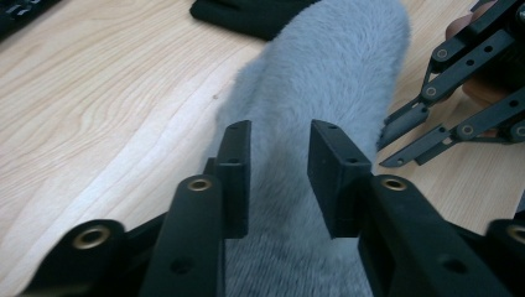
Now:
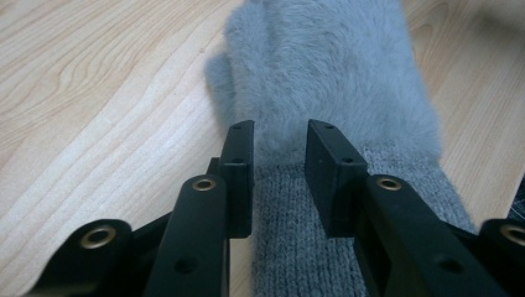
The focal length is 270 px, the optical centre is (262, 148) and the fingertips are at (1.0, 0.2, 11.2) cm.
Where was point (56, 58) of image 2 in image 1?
[78, 100]
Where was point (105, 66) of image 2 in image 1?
[124, 109]
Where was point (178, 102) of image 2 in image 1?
[192, 146]
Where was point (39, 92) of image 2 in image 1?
[61, 133]
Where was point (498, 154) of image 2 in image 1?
[486, 206]
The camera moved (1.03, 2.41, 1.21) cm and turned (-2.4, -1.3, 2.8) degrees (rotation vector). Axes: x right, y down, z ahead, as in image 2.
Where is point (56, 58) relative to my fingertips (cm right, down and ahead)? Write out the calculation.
In image 1: (78, 100)
Lens distortion: small
Without the rotation = (78, 100) rotated by (2.4, 1.3, -2.8) degrees = (83, 98)
Parallax in y = 98 - 58 = 40 px
Pixels from centre = 98 - 148 = -50 px
Depth = (focal length * move down - pixels from centre * move ahead) / parallax = (270 * 2.41 - (-50) * 1.21) / 40 = (650.7 - (-60.5)) / 40 = 711.2 / 40 = 17.8 cm
Right of the camera ~ -13.8 cm
Down from the camera ~ -6.0 cm
Offset = (right, down, depth) - fingertips = (-13.8, -6.0, 17.8) - (1.0, 0.2, 11.2) = (-14.8, -6.2, 6.6) cm
Between the fingers? no
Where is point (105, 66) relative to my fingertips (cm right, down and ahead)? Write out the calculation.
In image 1: (124, 109)
Lens distortion: small
Without the rotation = (124, 109) rotated by (2.4, 1.3, -2.8) degrees = (129, 105)
Parallax in y = 105 - 66 = 39 px
Pixels from centre = 105 - 148 = -43 px
Depth = (focal length * move down - pixels from centre * move ahead) / parallax = (270 * 2.41 - (-43) * 1.21) / 39 = (650.7 - (-52.03)) / 39 = 702.73 / 39 = 18.0 cm
Right of the camera ~ -10.6 cm
Down from the camera ~ -5.6 cm
Offset = (right, down, depth) - fingertips = (-10.6, -5.6, 18.0) - (1.0, 0.2, 11.2) = (-11.6, -5.8, 6.8) cm
Between the fingers? no
